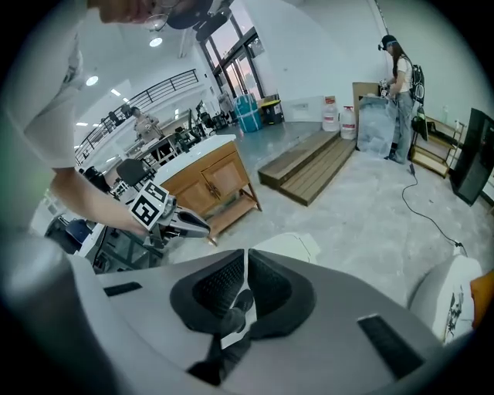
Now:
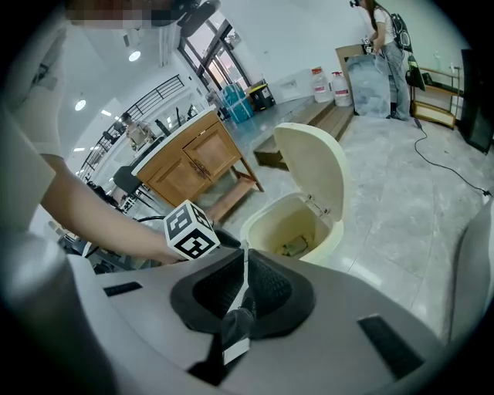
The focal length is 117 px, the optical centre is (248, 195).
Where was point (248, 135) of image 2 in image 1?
[253, 150]
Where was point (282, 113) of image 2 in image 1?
[289, 135]
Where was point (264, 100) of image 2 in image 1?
[274, 116]
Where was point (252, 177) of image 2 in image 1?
[254, 198]
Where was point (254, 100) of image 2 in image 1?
[264, 113]
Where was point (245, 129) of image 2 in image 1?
[251, 141]
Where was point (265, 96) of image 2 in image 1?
[276, 112]
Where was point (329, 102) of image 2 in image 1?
[335, 133]
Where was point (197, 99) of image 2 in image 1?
[209, 98]
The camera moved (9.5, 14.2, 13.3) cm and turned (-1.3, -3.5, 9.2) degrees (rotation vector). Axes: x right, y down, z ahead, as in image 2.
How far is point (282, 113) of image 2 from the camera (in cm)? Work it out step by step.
Same point in image 1: (289, 135)
Lens distortion: too large to triangulate
Depth by eye: about 157.8 cm
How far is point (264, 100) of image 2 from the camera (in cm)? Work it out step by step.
Same point in image 1: (274, 116)
Lens distortion: too large to triangulate
Depth by eye: about 224.9 cm
